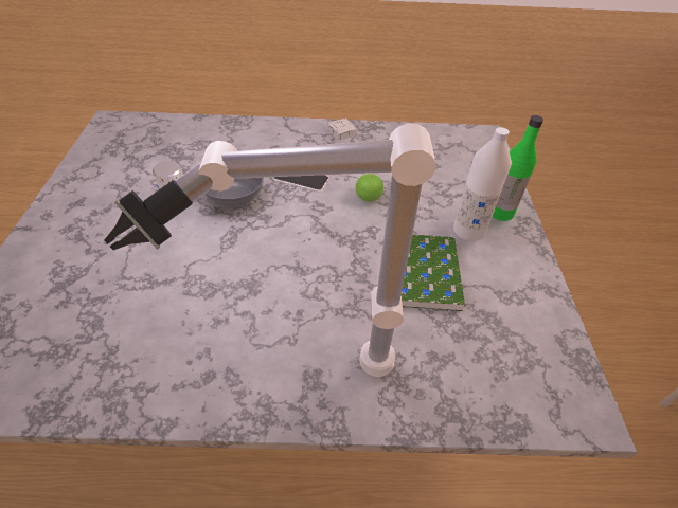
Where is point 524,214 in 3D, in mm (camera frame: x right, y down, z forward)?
(535, -114, 1329)

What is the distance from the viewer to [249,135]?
1554 millimetres

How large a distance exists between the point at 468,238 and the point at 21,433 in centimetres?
108.0

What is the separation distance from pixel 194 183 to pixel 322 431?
513mm

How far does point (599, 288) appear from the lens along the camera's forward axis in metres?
2.349

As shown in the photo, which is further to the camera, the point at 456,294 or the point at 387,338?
the point at 456,294

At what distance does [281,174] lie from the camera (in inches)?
27.00

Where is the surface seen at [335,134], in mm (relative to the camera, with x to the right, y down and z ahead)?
(-12, -400, 1551)

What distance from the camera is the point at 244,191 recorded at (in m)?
1.350

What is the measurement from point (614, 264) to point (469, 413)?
199.1cm

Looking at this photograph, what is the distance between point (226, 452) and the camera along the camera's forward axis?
173.4cm

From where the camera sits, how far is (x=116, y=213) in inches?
50.12

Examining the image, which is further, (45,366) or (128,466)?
(128,466)

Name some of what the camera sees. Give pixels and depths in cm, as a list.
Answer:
- bottle (483, 187): 111.8 cm
- phone (305, 181): 138.4 cm
- box (341, 129): 155.0 cm

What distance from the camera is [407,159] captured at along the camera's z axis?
0.570 meters

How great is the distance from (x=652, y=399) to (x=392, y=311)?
174.7 cm

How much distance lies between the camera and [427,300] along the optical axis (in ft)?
3.520
